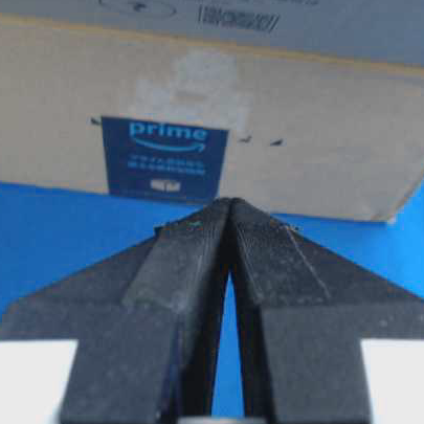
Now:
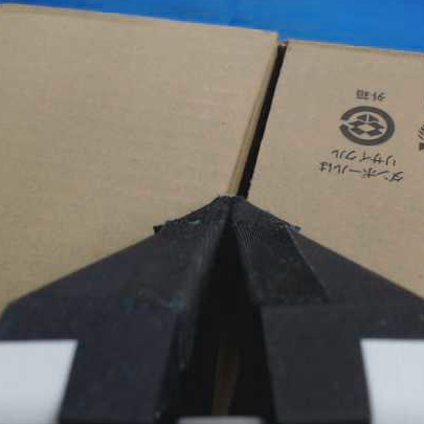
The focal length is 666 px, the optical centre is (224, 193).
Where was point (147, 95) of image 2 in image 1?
out of view
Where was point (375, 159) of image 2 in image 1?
out of view
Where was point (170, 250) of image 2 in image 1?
on the gripper
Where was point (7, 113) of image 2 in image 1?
out of view
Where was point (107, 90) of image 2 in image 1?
out of view
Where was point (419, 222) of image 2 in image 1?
out of view
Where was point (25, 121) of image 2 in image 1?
out of view
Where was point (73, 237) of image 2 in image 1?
out of view
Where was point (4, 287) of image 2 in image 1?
out of view
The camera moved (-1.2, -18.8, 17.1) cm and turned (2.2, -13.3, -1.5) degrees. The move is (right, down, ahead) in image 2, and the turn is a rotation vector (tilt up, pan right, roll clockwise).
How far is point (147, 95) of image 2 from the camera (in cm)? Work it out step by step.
Match in image 1: out of view, so can't triangulate
Depth by eye ≈ 18.1 cm
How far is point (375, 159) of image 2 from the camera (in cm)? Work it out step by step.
Match in image 1: out of view, so can't triangulate
Depth by eye ≈ 17.3 cm
